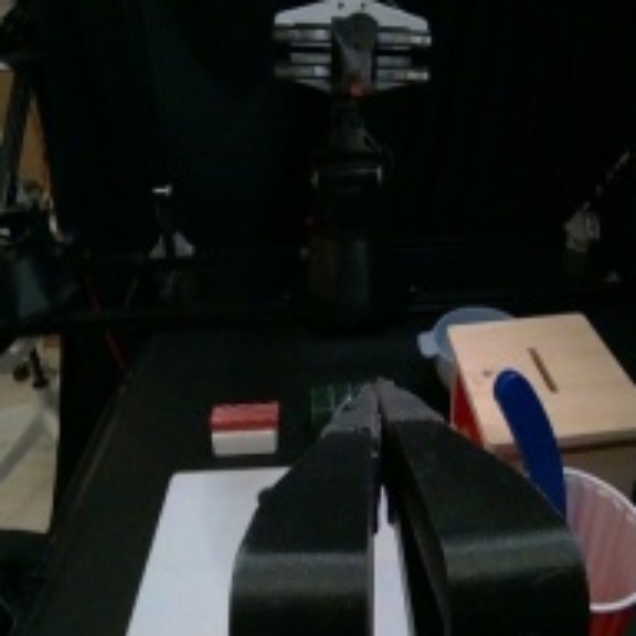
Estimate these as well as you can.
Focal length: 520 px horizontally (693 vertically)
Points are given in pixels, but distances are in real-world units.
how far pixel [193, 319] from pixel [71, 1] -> Roughly 0.421 meters.
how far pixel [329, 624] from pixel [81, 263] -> Roughly 0.909 meters.
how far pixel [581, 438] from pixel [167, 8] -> Roughly 0.745 meters.
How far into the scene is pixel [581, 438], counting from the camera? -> Roughly 0.400 meters.
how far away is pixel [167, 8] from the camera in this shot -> Roughly 0.823 meters.
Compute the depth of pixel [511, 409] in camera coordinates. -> Roughly 0.333 meters.
